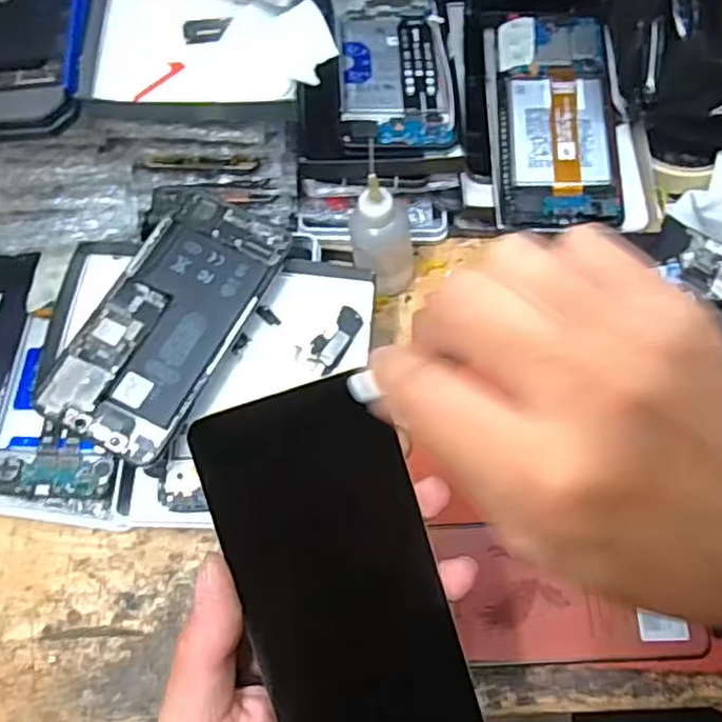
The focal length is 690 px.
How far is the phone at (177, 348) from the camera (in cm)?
38.2
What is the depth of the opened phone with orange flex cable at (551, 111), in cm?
44.1
